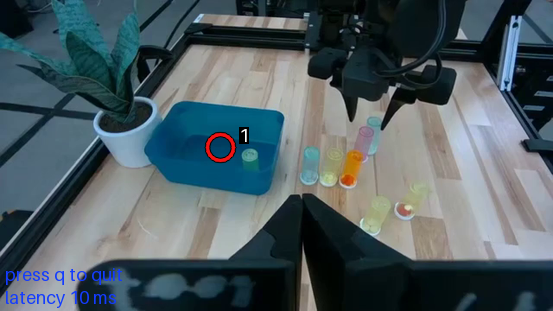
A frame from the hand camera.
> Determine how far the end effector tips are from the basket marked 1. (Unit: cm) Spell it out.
thirty-eight centimetres
